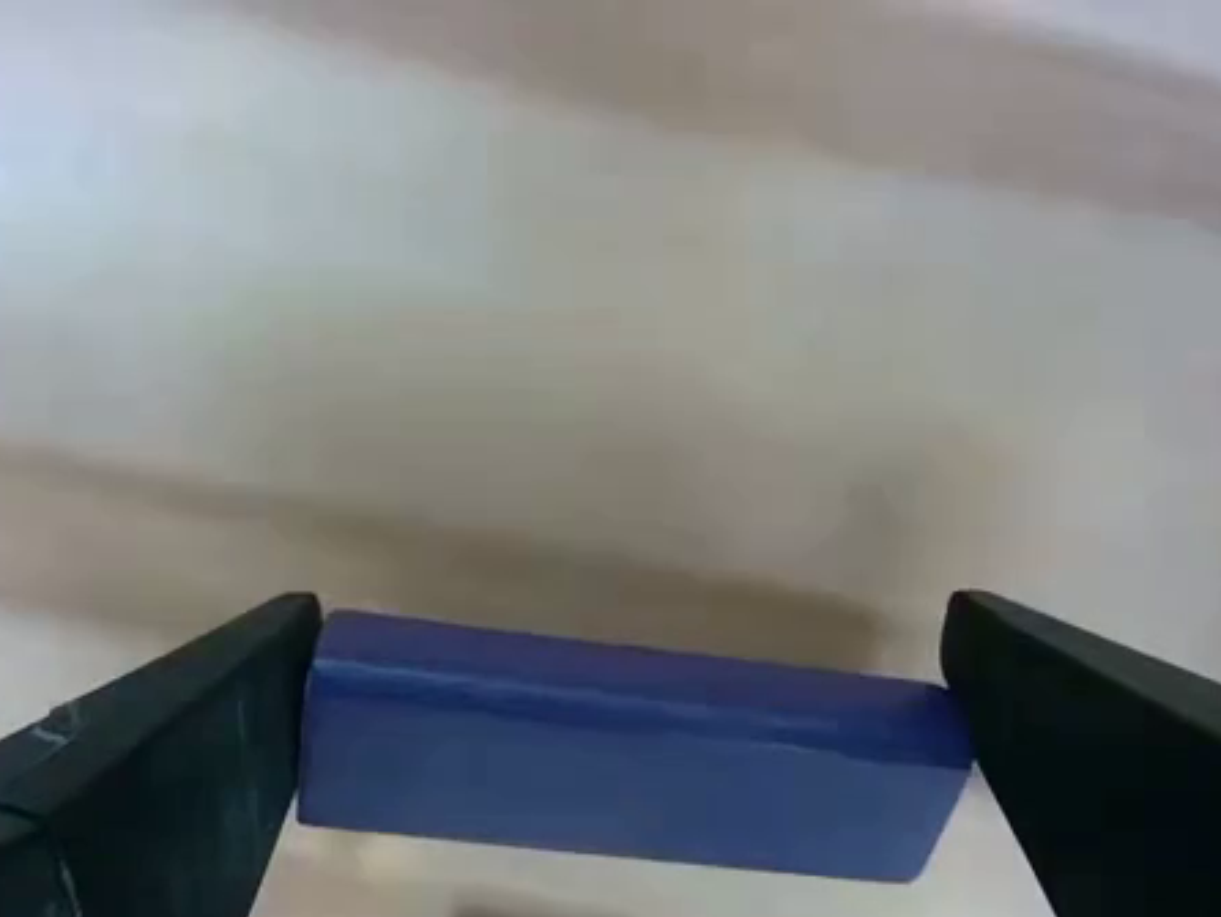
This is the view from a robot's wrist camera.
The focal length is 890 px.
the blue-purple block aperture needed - 1.0 in
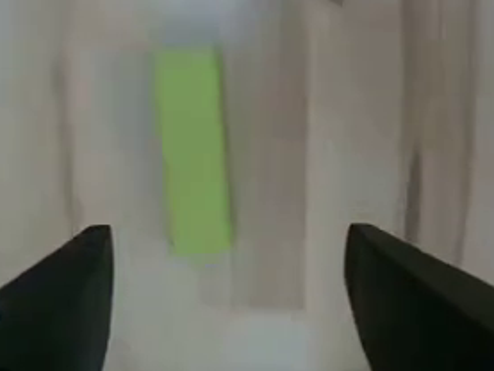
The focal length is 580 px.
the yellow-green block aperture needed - 0.9 in
